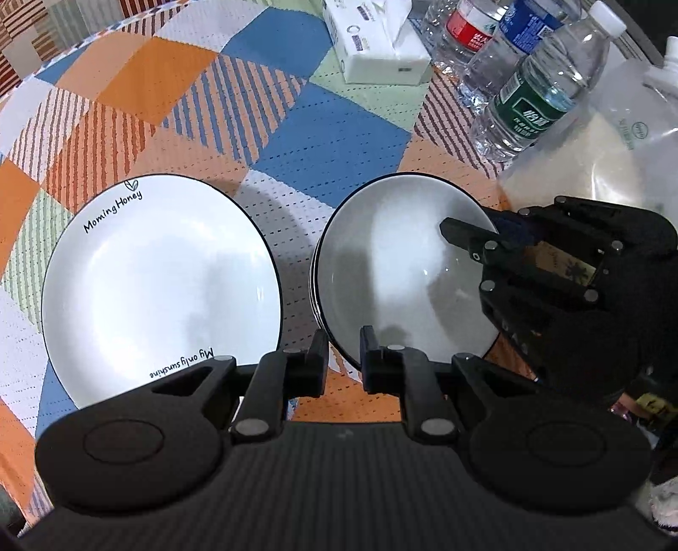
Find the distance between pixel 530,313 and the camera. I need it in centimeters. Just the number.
13.8
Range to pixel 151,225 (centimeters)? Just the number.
22.1
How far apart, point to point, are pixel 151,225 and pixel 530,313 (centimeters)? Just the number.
26.6
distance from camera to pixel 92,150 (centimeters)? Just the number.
24.4
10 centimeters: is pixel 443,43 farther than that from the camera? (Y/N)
Y
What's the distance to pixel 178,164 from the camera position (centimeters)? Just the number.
25.8
